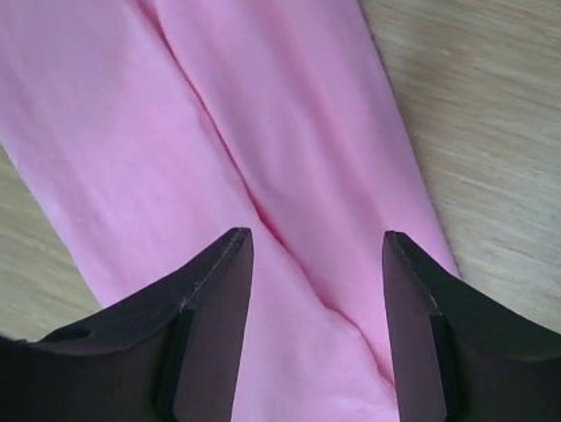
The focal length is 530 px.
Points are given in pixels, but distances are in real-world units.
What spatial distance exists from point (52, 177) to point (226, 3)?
0.15 metres

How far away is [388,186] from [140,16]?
0.16 metres

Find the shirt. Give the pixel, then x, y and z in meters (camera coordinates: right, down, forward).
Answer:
(199, 57), at (-0.041, -0.079, 0.274)

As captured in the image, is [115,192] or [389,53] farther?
[115,192]

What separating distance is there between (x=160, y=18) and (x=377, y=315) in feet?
0.63

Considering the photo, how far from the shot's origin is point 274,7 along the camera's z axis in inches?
10.04

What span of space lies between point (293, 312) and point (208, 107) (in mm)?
120

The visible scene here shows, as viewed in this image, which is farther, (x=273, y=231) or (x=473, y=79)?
(x=273, y=231)

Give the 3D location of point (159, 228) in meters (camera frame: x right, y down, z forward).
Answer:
(-0.068, 0.010, 0.308)

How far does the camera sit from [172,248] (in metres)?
0.31

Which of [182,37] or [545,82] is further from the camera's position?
[182,37]

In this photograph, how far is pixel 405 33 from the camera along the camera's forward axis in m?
0.24

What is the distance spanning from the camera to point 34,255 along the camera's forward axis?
34.0 centimetres

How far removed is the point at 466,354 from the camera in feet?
0.22

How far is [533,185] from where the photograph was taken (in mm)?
239

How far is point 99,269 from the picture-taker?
0.33m

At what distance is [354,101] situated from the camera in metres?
0.26

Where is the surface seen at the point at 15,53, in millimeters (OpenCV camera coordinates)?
(-150, -89, 307)
